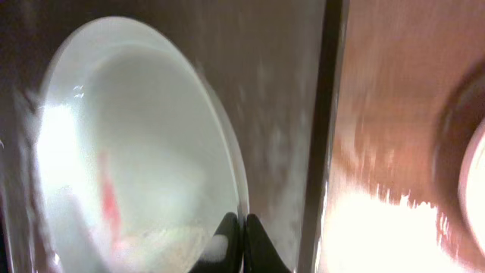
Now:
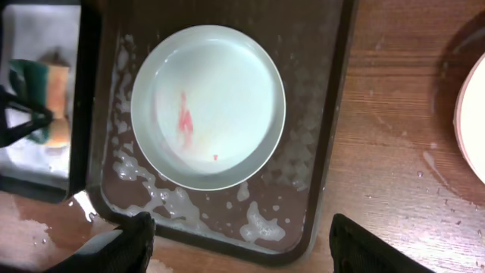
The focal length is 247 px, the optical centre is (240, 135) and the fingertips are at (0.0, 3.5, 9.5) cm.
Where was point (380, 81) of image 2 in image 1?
[372, 140]
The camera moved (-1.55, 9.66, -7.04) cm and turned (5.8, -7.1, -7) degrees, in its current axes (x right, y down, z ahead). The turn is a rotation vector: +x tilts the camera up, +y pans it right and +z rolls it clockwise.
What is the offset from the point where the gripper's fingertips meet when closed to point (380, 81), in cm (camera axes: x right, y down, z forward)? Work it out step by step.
Match in image 1: (372, 140)
Lens distortion: small
With the camera's turn undone = (372, 140) rotated by (-5.8, 7.1, 7) degrees = (413, 186)
Disparity in y = 186 - 81 = 105 px
Pixels from centre = 186 - 135 = 51 px
Depth = (focal length * move down - pixels from centre * move ahead) / disparity = (247 * 9.66 - 51 * (-7.04)) / 105 = (2386.02 - (-359.04)) / 105 = 2745.06 / 105 = 26.1 cm
Right of the camera: about 15.0 cm
Down from the camera: about -5.8 cm
From the fingertips = (right, down, depth) - fingertips = (15.0, -5.8, 26.1) - (0.0, 3.5, 9.5) = (15.0, -9.3, 16.6) cm
Between the fingers? no
